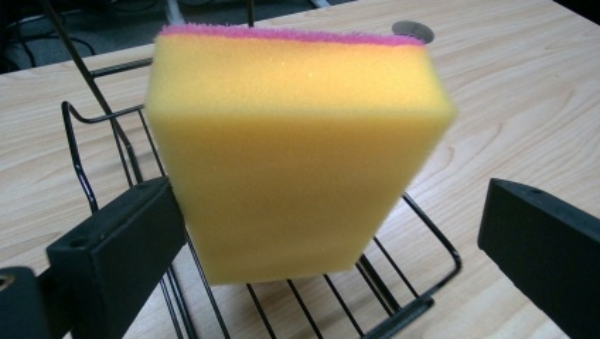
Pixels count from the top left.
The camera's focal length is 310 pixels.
### What does the yellow sponge measure across? Measure in centimetres. No need to be exact. Spell it out.
Seven centimetres.

### Estimate depth: the yellow sponge. Measure in centimetres. No need to be exact. Spell it out.
Eight centimetres.

